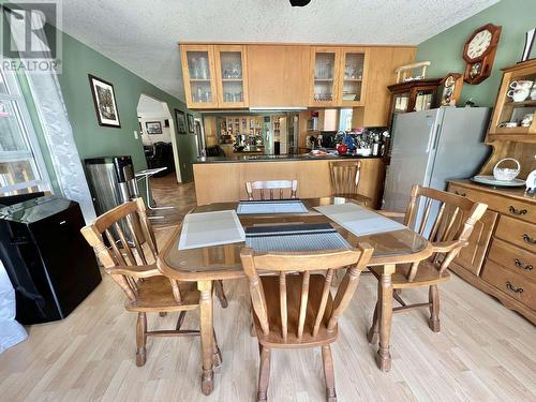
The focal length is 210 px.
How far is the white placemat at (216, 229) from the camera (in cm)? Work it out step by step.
Edge pixels: (178, 241), (245, 233)
Real size ≈ 35.5 cm
Size in pixels = √((245 − 178)² + (241 − 233)²) = 67 px
Distance from the camera = focal length × real size ÷ size in pixels = 210 × 35.5 ÷ 67 = 111.3 cm
